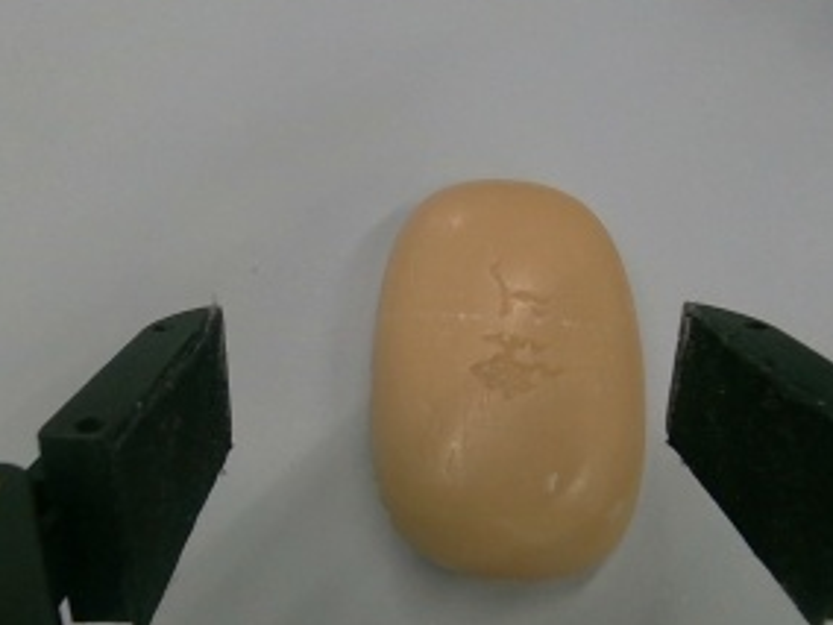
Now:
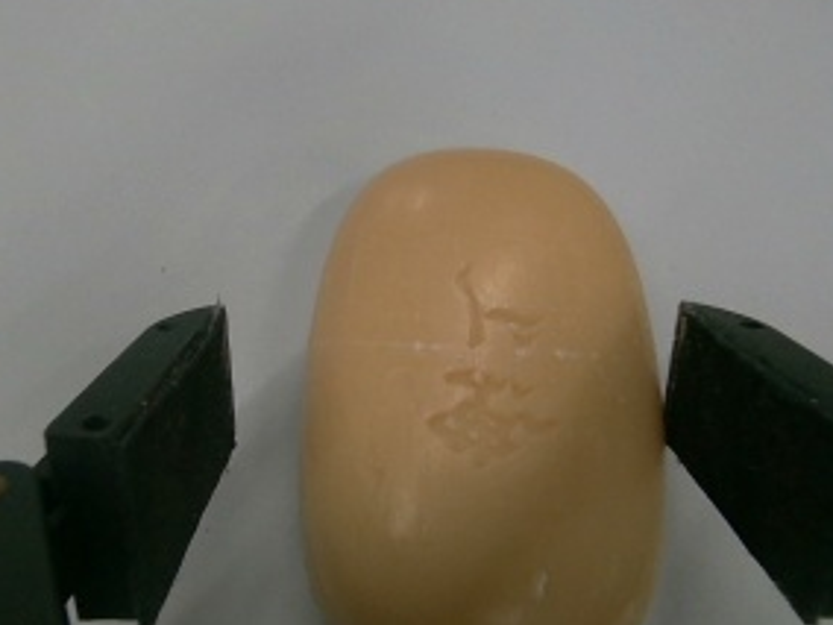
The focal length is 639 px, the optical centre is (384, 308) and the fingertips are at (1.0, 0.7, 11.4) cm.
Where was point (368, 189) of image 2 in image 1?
[419, 208]
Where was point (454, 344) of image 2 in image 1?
[488, 315]
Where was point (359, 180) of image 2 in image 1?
[409, 204]
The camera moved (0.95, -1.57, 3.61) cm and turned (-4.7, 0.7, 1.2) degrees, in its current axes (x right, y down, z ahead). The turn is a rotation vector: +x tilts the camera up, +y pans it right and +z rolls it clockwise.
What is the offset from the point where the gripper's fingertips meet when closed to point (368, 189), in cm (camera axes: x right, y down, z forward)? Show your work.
In image 1: (419, 208)
Lens distortion: small
Corrected for the turn = (419, 208) rotated by (4.7, -0.7, -1.2) degrees = (409, 153)
Disparity in x = 409 - 368 = 41 px
Pixels from centre = 409 - 384 = 25 px
Depth = (focal length × move right - pixels from centre × move ahead) / disparity = (639 × 0.95 - 25 × 3.61) / 41 = (607.05 - 90.25) / 41 = 516.8 / 41 = 12.6 cm
Right of the camera = (x - centre x) × depth / focal length = (368 - 384) × 12.6 / 639 = -0.3 cm
Down from the camera = (y - centre y) × depth / focal length = (189 - 308) × 12.6 / 639 = -2.3 cm
From the fingertips = (right, down, depth) - fingertips = (-0.3, -2.3, 12.6) - (1.0, 0.7, 11.4) = (-1.3, -3.0, 1.2) cm
Is that point where the fingertips would close? no
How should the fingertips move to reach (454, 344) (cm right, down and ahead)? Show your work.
In image 1: (488, 315)
Lens distortion: small
Corrected for the turn = (488, 315) rotated by (4.7, -0.7, -1.2) degrees = (480, 260)
Disparity in y = 260 - 344 = -84 px
Pixels from centre = 260 - 308 = -48 px
Depth = (focal length × move down - pixels from centre × move ahead) / disparity = (639 × (-1.57) - (-48) × 3.61) / (-84) = (-1003.23 - (-173.28)) / (-84) = -829.95 / (-84) = 9.9 cm
Right of the camera = (x - centre x) × depth / focal length = (454 - 384) × 9.9 / 639 = 1.1 cm
Down from the camera = (y - centre y) × depth / focal length = (344 - 308) × 9.9 / 639 = 0.6 cm
From the fingertips = (right, down, depth) - fingertips = (1.1, 0.6, 9.9) - (1.0, 0.7, 11.4) = (0.1, -0.1, -1.5) cm
Is that point where the fingertips would close? yes
